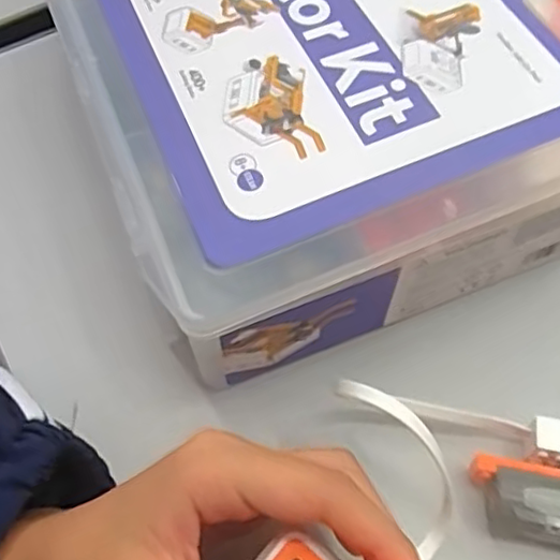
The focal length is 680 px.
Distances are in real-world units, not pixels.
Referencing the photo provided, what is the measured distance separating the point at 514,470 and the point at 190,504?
145mm

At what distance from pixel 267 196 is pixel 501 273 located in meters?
0.136

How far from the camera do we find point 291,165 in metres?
0.278

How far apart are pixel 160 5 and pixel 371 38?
0.343 ft

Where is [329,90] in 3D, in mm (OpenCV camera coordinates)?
(22, -84, 295)

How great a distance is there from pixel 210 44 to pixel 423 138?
4.31 inches

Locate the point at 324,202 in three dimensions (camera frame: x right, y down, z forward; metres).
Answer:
(0.018, -0.032, 0.270)

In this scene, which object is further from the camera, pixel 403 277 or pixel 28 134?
pixel 28 134

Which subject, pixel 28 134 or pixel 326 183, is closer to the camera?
pixel 326 183

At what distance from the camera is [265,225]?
267 mm

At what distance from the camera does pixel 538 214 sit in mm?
293

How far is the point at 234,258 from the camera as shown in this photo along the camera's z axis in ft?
0.856

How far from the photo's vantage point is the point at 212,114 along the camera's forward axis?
0.954 feet

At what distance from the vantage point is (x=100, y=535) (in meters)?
0.226

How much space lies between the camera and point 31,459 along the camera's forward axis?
0.263 m

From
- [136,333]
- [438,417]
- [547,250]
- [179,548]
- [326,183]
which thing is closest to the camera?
[179,548]

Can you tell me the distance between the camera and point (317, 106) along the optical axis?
0.291 meters

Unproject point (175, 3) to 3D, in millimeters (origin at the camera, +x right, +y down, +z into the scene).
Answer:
(-51, -135, 322)

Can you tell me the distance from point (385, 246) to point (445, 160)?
48 mm

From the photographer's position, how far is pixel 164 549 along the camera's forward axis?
219 mm

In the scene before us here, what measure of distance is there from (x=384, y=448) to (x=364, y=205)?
11.7 cm

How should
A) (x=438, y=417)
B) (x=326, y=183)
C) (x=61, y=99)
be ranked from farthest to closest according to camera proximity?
(x=61, y=99)
(x=438, y=417)
(x=326, y=183)

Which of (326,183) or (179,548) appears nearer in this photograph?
(179,548)
